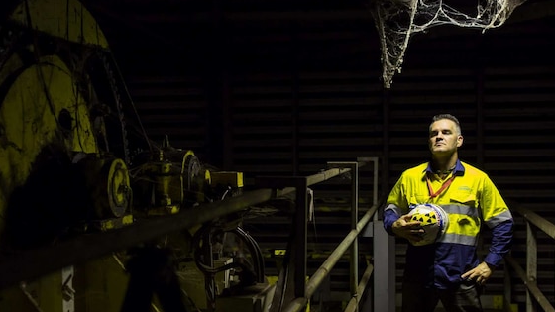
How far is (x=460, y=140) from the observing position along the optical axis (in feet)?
15.5

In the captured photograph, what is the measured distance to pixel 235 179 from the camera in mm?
4124

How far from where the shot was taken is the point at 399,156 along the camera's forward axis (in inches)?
319

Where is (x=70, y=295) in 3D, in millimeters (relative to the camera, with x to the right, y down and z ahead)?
(-940, 636, 3165)

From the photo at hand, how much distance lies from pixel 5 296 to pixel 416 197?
9.56ft

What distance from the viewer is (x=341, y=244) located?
3441 millimetres

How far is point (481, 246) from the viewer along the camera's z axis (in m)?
7.69

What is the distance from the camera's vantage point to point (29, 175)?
3.05 metres

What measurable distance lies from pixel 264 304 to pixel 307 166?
4881 millimetres

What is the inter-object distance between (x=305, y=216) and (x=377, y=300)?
315 centimetres

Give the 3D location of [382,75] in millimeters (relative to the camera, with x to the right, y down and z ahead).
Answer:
(1190, -910, 7961)

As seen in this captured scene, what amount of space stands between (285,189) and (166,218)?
57.3 inches

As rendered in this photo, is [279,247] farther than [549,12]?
Yes

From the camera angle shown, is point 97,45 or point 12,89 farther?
point 97,45

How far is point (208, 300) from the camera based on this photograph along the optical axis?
4187mm

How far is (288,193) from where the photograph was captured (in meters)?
2.73

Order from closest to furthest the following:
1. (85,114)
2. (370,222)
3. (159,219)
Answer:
(159,219) < (85,114) < (370,222)

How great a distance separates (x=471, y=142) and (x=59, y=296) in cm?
592

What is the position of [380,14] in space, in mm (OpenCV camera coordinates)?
(971, -1337, 6647)

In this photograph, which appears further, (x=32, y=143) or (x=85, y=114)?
(x=85, y=114)

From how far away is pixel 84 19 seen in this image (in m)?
3.63

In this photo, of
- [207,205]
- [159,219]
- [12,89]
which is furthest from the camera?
[12,89]

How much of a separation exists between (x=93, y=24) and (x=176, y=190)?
99cm
